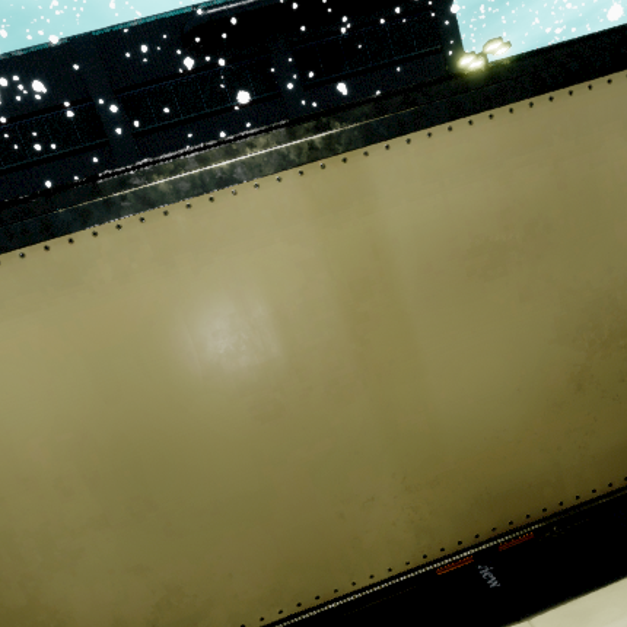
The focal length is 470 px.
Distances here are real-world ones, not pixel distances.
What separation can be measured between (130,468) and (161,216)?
137 centimetres

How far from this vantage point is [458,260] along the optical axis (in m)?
2.64

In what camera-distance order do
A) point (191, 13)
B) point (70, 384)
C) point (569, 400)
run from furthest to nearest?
point (191, 13) → point (569, 400) → point (70, 384)

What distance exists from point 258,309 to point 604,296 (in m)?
2.07

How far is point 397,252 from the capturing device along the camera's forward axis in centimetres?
261

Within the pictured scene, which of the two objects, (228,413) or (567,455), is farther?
(567,455)

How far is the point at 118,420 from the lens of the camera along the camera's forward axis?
8.45ft

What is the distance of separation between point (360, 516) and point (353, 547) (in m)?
0.21

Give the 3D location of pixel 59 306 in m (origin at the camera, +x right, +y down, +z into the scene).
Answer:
(-1.28, -0.02, 2.51)

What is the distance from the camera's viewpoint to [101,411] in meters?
2.57

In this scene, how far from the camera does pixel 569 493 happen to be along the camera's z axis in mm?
2814

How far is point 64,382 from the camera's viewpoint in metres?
2.54

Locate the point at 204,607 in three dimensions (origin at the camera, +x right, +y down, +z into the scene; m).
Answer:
(-0.65, 1.77, 2.70)

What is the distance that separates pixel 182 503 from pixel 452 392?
1.69m

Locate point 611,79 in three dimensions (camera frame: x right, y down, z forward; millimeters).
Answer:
(1671, -1295, 2618)

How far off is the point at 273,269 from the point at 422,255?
2.72ft

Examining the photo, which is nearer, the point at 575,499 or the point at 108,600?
the point at 108,600

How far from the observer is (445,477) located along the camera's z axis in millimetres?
2741

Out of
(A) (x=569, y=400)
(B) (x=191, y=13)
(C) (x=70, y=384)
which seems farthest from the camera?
(B) (x=191, y=13)

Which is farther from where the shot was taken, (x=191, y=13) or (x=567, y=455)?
(x=191, y=13)

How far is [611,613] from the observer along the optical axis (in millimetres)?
3013

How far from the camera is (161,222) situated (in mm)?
2513

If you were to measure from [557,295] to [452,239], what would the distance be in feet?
2.43
